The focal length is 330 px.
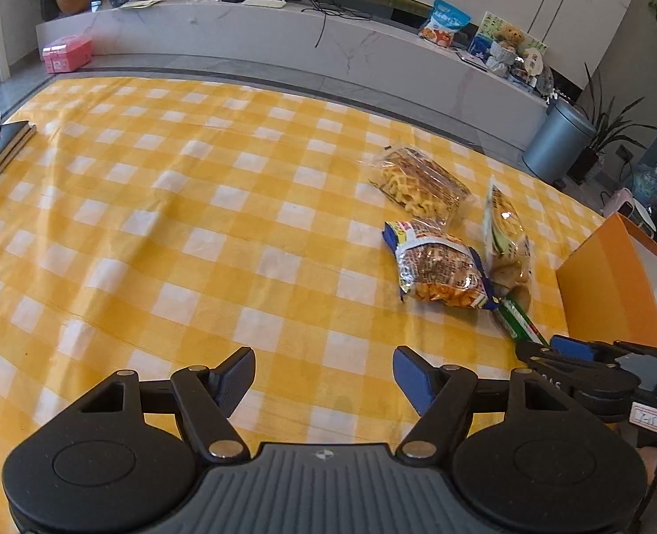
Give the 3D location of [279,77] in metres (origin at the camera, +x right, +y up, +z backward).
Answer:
(-0.220, 0.856, -1.304)

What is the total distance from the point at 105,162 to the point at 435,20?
163.7 cm

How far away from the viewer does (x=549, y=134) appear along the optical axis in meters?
1.219

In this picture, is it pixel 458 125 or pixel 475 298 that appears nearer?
pixel 475 298

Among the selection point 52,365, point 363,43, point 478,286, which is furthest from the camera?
point 363,43

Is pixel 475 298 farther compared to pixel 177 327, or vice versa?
pixel 475 298

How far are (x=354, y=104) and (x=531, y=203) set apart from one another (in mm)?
1069

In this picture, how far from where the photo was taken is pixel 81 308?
0.629 ft

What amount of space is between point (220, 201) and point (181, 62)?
1.523m

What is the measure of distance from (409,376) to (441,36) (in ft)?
5.663

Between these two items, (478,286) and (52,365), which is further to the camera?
(478,286)

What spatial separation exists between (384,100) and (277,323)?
1428 millimetres

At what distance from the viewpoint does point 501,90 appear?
125.7 cm

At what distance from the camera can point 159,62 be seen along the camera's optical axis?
126.4 cm

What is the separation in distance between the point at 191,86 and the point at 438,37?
1438 millimetres

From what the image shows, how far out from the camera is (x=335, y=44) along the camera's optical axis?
1255mm

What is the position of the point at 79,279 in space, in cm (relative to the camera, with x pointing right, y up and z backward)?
(-19.6, -0.8, -20.6)

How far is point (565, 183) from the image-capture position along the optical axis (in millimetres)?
1417

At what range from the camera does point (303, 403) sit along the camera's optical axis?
0.660ft

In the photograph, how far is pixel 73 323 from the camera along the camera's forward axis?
0.184 m

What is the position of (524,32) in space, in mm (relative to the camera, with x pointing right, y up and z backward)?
(1011, 1209, -1140)

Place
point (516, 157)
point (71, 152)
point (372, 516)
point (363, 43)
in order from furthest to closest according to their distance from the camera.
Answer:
point (516, 157) > point (363, 43) > point (71, 152) > point (372, 516)

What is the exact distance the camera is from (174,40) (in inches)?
49.69
